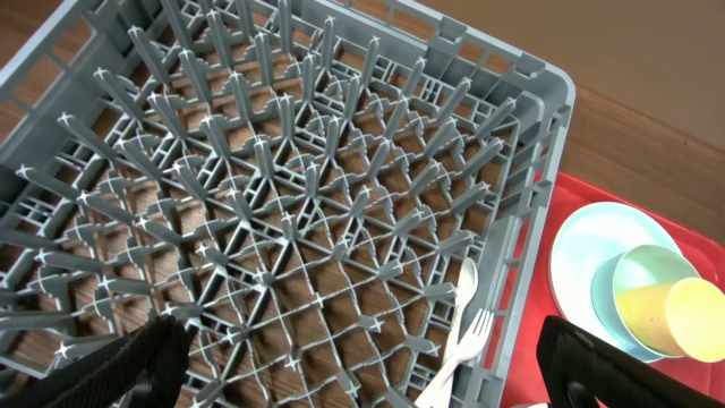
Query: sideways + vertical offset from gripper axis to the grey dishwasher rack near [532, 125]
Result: 8.1 inches right, 1.5 inches down
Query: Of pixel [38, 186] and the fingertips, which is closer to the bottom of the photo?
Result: The fingertips
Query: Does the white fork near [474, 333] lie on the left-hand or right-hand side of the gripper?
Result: Right
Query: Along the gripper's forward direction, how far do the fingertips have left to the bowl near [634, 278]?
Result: 10.0 inches
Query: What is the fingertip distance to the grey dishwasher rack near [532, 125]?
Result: 16.8 inches
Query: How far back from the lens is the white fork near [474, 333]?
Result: 13.2 inches
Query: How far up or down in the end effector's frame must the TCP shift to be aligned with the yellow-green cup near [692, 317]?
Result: 7.0 inches down
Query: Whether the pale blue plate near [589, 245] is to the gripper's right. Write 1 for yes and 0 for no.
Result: 1
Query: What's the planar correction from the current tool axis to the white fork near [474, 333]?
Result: 4.0 inches right, 7.1 inches down
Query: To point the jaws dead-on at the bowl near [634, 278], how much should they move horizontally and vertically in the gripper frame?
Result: 11.8 inches right, 7.0 inches down
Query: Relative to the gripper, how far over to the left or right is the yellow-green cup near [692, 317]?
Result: 12.3 inches right
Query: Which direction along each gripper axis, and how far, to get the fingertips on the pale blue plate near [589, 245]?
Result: 10.9 inches right, 6.7 inches down, 12.2 inches forward
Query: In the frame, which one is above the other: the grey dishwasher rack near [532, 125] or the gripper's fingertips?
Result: The grey dishwasher rack near [532, 125]
